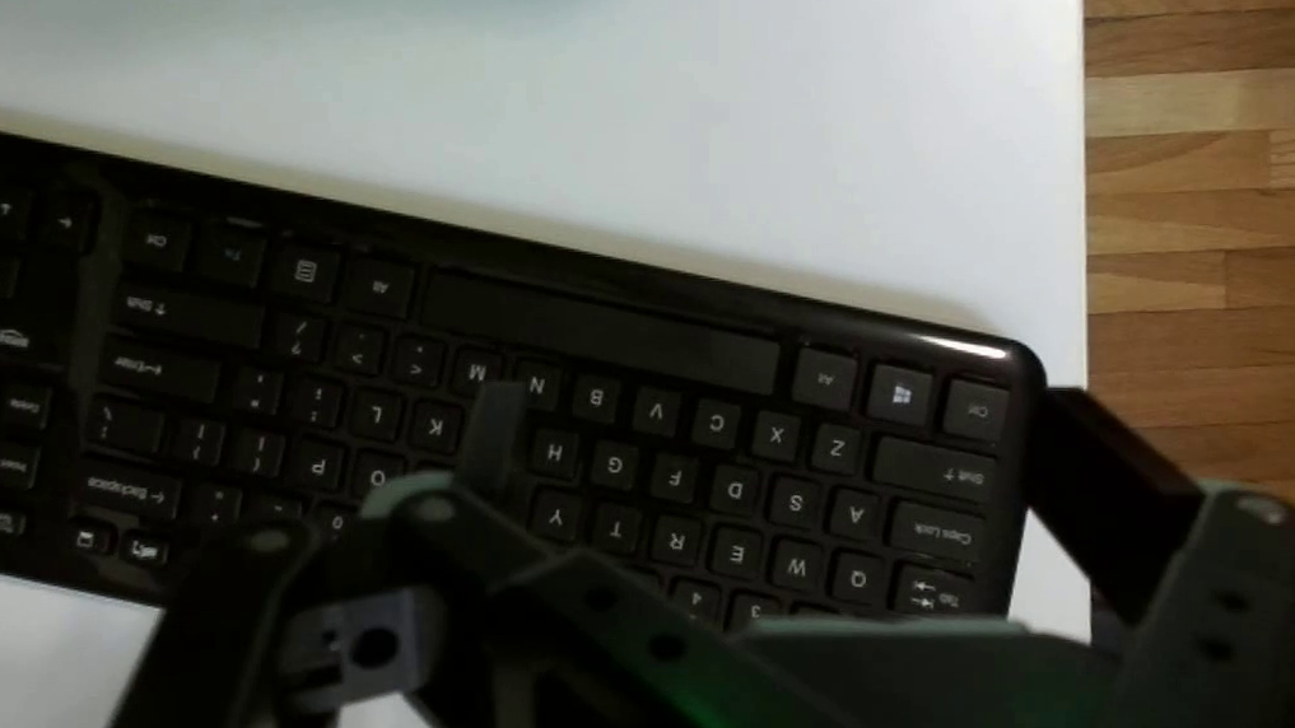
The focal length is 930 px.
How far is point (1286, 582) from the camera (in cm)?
9.5
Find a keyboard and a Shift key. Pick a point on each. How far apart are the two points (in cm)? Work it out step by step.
Keyboard: pixel (120, 355), depth ≈ 29.5 cm
Shift key: pixel (148, 307), depth ≈ 29.5 cm
Gap across the image ≈ 1.8 cm
Depth gap = 29.5 - 29.5 = 0.0 cm
Total distance = √(gap across the image² + depth gap²) = √(1.8² + 0.0²) = 1.8 cm
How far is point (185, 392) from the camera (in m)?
0.294
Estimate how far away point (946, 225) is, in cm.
30.2
